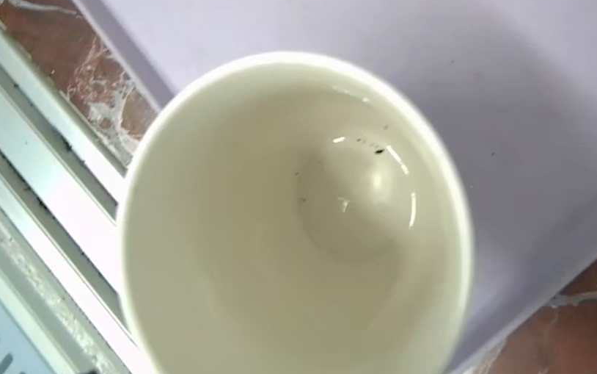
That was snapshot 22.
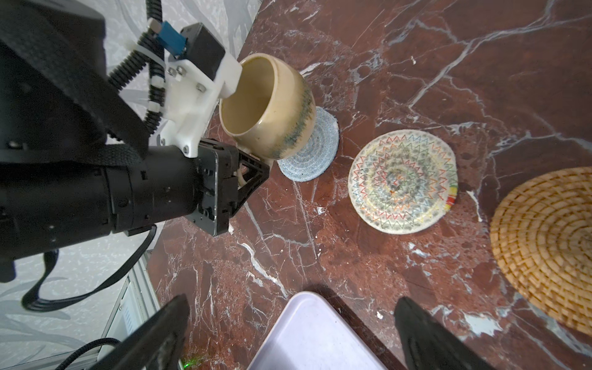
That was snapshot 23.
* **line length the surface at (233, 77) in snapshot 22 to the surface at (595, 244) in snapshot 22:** 0.149 metres
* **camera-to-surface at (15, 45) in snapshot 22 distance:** 0.259 metres
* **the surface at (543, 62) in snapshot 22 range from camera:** 0.187 metres
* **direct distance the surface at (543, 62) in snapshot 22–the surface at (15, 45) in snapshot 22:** 0.254 metres
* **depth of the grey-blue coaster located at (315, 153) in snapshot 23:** 0.294 metres
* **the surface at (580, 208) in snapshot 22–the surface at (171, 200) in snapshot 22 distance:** 0.151 metres
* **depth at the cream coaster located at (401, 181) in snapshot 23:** 0.220 metres
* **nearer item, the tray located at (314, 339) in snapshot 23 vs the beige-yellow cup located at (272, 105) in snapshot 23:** the beige-yellow cup
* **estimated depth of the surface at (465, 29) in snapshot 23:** 0.223 metres
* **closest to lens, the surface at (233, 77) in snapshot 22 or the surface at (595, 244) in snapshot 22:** the surface at (233, 77) in snapshot 22
